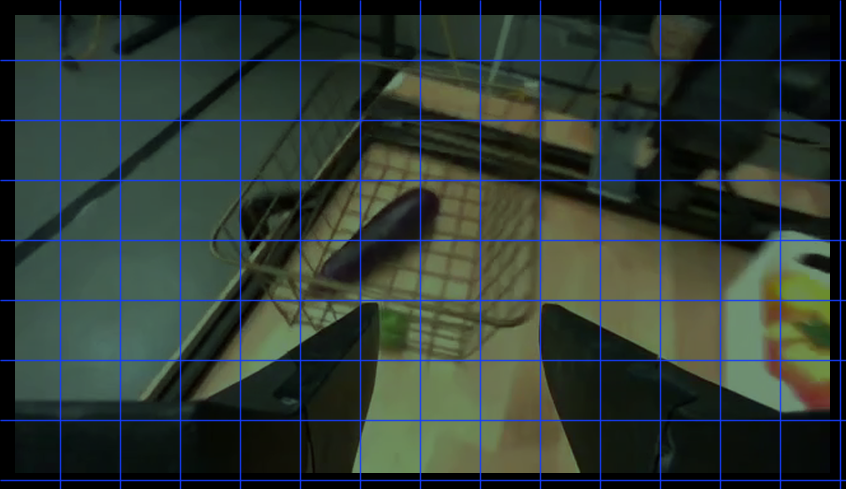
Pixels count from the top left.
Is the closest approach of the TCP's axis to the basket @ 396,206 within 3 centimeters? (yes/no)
no
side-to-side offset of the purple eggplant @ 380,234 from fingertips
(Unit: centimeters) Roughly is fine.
6 centimeters to the left
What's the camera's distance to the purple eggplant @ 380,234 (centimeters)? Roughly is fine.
40 centimeters
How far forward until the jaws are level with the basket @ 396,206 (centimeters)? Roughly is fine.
31 centimeters
